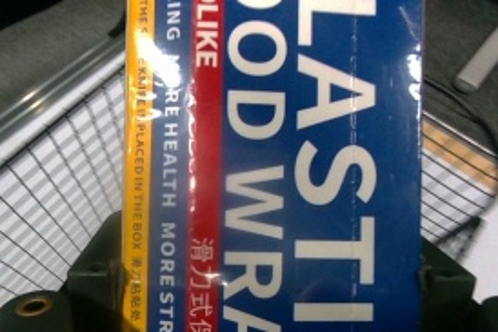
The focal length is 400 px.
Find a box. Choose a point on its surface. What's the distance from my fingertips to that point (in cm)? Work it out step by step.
Where the fingertips would meet: pixel (241, 240), depth ≈ 11.2 cm
Box: pixel (271, 202), depth ≈ 6.2 cm
Ahead = object depth − fingertip depth = 6.2 − 11.2 = -5.0 cm
Right of the fingertips ≈ 0.1 cm
Down from the fingertips ≈ -0.9 cm
Distance = √(ahead² + right² + down²) = √((-5.0)² + 0.1² + (-0.9)²) = 5.1 cm
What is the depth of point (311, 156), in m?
0.062
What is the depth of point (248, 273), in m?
0.062
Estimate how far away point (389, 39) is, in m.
0.061
